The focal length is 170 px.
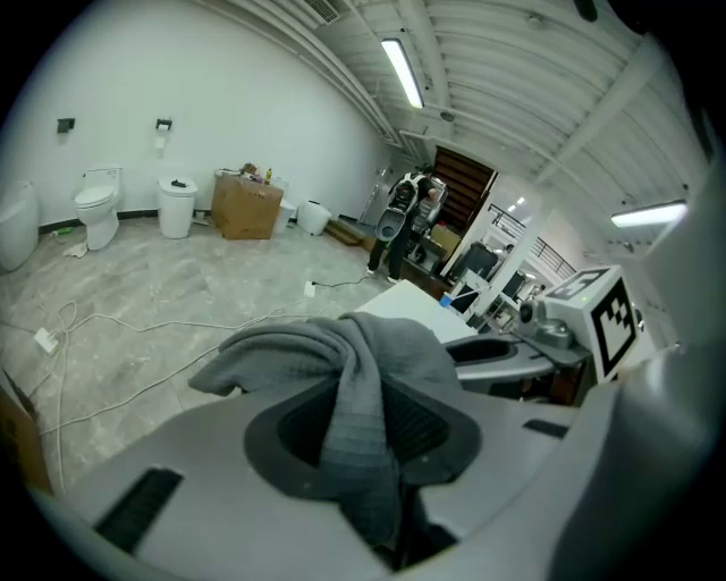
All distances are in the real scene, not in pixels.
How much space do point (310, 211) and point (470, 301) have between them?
3.009m

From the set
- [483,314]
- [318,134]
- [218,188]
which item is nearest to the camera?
[218,188]

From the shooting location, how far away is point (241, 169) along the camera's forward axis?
5.078 ft

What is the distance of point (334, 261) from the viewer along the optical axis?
89.12 inches

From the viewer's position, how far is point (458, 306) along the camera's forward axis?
248.1 centimetres

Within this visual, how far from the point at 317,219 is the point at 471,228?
9.110ft

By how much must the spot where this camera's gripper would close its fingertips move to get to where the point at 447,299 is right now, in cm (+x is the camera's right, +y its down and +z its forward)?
(51.1, 0.0, 83.9)

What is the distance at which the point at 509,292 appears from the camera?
2.632 m

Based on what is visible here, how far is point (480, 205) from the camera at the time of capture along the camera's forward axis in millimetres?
3040

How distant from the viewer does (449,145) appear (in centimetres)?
232.8

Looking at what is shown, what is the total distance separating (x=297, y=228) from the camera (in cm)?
279.2

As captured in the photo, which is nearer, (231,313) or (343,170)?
(231,313)

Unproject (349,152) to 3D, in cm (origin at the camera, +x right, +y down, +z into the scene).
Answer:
(-20.2, -274.5, 286.1)

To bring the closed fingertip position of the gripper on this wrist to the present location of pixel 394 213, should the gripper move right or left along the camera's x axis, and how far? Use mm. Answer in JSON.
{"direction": "right", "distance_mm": 418}

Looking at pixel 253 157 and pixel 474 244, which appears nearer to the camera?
pixel 253 157

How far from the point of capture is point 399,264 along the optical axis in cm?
251.6

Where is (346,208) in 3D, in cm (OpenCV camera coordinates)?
(-33.2, -201.0, 394.1)

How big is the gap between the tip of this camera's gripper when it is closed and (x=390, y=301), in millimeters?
618

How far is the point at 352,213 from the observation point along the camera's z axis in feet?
13.955

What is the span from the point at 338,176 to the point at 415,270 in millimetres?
2444

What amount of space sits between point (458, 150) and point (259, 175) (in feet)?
10.766

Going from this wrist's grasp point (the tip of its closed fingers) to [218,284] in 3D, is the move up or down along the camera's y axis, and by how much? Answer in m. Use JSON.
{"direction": "up", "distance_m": 0.095}

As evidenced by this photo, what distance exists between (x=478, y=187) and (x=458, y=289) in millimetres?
2424

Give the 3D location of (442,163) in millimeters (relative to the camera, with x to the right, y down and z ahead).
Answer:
(1788, -2728, 2980)

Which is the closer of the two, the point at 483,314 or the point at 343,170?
the point at 483,314

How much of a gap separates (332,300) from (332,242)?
5.759 feet

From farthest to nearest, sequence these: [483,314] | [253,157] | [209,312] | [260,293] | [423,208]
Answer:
[423,208] > [483,314] > [253,157] > [260,293] > [209,312]
